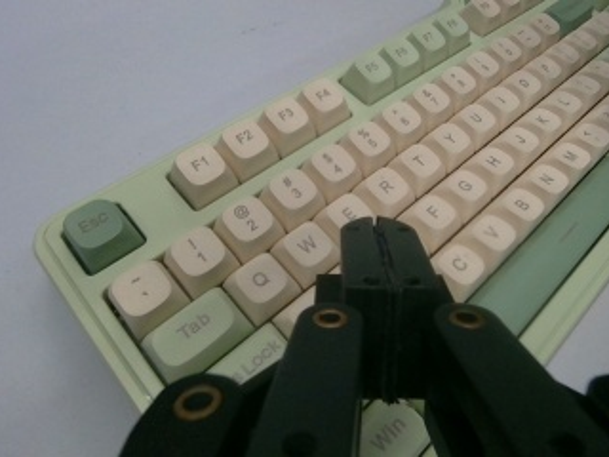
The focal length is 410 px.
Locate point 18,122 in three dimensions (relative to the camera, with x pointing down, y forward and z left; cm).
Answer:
(-5.2, 21.0, 13.9)

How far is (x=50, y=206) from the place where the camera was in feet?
0.60

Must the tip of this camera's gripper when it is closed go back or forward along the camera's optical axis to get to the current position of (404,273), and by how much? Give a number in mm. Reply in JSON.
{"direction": "back", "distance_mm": 34}

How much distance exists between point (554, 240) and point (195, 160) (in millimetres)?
128

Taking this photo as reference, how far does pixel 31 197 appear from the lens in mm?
185

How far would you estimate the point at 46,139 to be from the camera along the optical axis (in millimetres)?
204

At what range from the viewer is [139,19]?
0.26 meters

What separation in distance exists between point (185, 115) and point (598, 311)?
0.21m

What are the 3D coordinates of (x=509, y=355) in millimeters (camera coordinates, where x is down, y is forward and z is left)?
(19, 59, -30)

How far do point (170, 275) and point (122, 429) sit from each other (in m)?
0.05

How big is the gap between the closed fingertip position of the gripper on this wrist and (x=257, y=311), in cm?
3.7

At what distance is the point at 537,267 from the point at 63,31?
0.924 ft

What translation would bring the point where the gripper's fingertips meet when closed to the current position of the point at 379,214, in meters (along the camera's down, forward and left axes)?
(-0.013, 0.034, -0.010)

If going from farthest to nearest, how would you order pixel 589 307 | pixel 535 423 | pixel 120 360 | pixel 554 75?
pixel 554 75
pixel 589 307
pixel 120 360
pixel 535 423

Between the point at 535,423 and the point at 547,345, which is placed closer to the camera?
the point at 535,423

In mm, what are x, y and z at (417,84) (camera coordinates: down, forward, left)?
(-65, 185, -52)

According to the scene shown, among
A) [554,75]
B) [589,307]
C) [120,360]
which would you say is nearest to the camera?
[120,360]

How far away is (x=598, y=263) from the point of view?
0.14m

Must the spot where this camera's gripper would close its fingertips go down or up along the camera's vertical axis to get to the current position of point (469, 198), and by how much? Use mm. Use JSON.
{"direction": "up", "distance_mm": 18}

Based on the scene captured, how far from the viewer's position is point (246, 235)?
0.13 meters

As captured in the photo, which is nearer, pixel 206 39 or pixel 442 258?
pixel 442 258

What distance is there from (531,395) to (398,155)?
11.8 centimetres

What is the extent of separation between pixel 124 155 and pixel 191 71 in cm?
6.7

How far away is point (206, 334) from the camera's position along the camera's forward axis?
0.389 feet

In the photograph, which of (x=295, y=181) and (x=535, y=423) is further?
(x=295, y=181)

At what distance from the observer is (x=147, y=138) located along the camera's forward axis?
0.20 metres

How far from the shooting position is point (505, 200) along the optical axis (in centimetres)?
14.8
